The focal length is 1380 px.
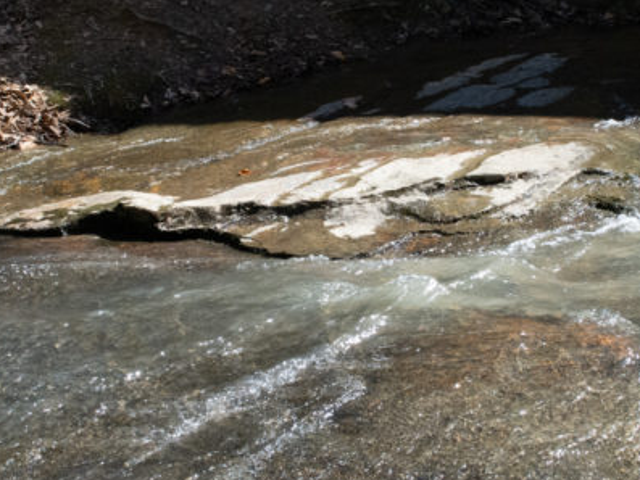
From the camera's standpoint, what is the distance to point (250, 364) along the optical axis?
3839 millimetres

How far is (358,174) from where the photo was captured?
17.9 feet

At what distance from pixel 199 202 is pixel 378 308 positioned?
1.39 m

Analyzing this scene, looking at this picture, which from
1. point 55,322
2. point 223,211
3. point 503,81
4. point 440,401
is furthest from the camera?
point 503,81

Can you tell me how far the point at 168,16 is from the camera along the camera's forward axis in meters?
7.54

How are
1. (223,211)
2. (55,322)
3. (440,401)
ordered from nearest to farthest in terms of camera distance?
(440,401) < (55,322) < (223,211)

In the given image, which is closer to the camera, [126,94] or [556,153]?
[556,153]

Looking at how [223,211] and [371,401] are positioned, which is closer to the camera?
[371,401]

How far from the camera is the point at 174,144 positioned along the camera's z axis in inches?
247

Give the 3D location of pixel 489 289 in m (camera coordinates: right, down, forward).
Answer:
(0.53, 0.15, 4.29)

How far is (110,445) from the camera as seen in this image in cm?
347

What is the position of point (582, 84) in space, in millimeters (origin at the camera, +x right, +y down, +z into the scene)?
(1272, -752, 6593)

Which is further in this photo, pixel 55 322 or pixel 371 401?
pixel 55 322

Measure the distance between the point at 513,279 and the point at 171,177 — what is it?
1859 millimetres

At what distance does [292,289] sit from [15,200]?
1.71 meters

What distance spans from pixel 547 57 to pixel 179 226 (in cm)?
275

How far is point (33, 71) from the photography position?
695cm

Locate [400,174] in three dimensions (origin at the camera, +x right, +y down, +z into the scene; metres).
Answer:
(0.32, -0.26, 5.41)

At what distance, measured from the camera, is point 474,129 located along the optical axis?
19.7ft

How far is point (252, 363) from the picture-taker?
3848mm

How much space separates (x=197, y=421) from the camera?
11.6 feet

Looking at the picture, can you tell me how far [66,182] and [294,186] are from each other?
3.42 ft

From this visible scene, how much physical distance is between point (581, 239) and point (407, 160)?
1043mm
